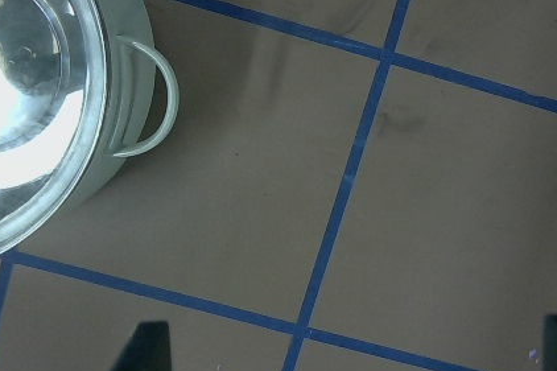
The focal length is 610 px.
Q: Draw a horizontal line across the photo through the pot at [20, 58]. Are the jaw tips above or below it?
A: below
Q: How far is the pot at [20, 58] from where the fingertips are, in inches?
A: 12
